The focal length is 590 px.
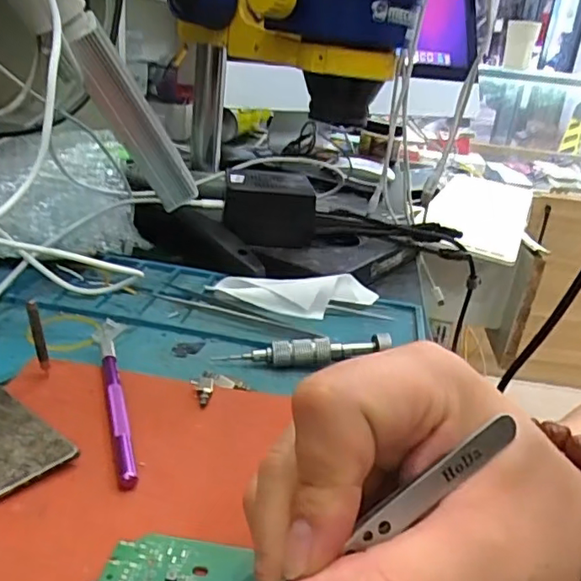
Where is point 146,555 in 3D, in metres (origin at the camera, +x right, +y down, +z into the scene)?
(-0.052, 0.095, 0.212)

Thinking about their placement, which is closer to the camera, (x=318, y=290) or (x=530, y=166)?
(x=318, y=290)

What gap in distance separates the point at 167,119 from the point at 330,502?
3.360ft

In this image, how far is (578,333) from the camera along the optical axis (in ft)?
6.14

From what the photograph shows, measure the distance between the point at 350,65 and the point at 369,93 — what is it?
4.5cm

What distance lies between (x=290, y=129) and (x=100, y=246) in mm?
738

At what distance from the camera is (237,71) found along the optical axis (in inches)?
27.85

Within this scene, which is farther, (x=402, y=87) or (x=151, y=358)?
(x=402, y=87)

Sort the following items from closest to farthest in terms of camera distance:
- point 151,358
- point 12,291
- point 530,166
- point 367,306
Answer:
point 151,358, point 12,291, point 367,306, point 530,166

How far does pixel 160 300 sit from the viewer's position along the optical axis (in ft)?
1.38

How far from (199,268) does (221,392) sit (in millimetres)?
190

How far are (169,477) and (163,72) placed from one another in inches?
55.66

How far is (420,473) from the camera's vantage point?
0.543ft

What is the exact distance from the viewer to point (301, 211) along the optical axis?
512 mm

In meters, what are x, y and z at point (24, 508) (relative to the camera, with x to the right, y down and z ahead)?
(-0.103, 0.084, 0.227)

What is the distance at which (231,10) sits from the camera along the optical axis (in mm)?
548

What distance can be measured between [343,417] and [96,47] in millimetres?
293

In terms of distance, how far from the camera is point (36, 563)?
0.21 m

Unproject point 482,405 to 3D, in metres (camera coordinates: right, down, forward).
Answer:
(0.056, 0.034, 0.172)

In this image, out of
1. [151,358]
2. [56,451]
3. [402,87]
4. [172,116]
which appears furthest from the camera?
[172,116]

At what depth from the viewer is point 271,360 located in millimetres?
357

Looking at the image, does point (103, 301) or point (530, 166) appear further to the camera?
point (530, 166)

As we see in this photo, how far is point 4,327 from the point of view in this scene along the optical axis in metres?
0.37
